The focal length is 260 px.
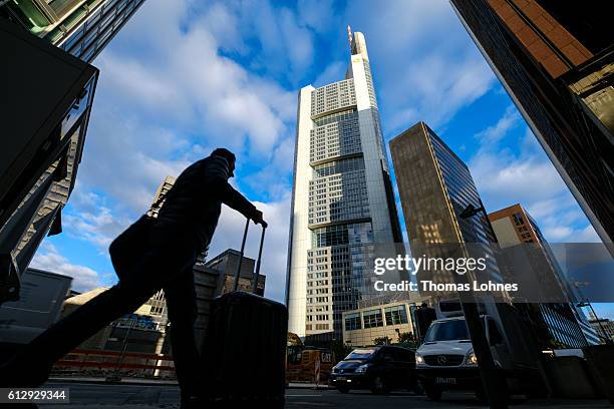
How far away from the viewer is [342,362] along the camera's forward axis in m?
10.4

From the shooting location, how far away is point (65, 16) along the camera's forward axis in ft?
22.0

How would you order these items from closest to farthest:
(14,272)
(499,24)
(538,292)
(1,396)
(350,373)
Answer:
(1,396) → (14,272) → (350,373) → (499,24) → (538,292)

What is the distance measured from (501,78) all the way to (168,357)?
27788mm

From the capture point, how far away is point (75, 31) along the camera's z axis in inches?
292

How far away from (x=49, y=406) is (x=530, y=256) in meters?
88.5

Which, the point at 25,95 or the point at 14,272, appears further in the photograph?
the point at 14,272

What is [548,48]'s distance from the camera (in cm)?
905

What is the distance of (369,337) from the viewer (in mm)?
70125

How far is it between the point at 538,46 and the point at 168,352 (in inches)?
1398

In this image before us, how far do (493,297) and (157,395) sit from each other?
9907 mm

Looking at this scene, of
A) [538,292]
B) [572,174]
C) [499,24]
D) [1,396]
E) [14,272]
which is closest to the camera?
[1,396]

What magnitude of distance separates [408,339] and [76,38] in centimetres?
6565

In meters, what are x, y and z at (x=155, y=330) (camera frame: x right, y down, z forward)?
(-29.17, 24.17, 49.47)

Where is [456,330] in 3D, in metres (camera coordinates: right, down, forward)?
(4.01, 3.36, 6.88)

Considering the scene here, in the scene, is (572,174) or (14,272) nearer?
(14,272)

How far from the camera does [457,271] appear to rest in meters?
3.74

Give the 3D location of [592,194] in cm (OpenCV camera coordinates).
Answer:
(1534, -51, 1385)

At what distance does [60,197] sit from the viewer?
199 inches

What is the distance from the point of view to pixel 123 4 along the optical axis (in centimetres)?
1180

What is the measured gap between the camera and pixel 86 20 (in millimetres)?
7949

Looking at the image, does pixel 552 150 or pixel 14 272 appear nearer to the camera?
pixel 14 272

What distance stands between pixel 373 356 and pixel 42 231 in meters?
9.92
